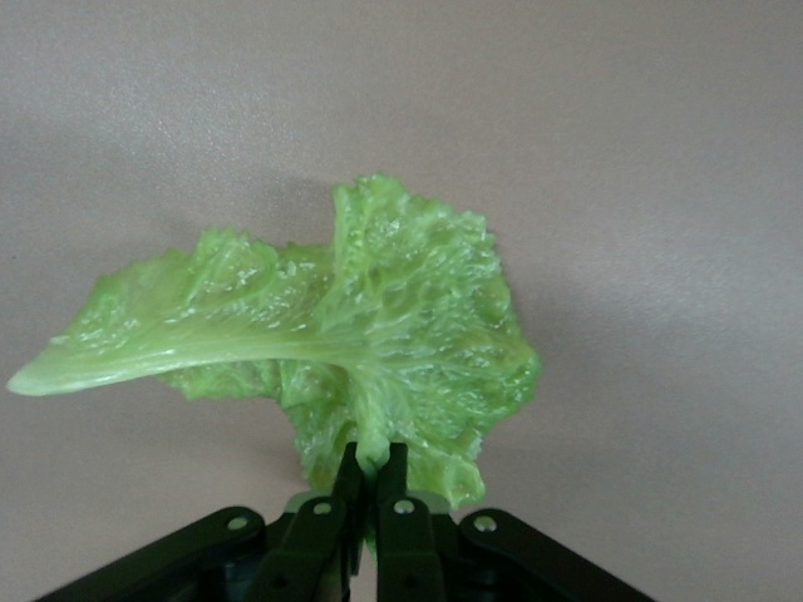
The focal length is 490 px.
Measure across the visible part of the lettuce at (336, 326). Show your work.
Real size ≈ 13.3 cm
Opposite edges: (134, 263), (533, 389)
Apparent size = √((533 − 134)² + (389 − 263)²) = 418 px
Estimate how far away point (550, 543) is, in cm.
10.4
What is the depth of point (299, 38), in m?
0.170
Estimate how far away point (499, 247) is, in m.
0.186
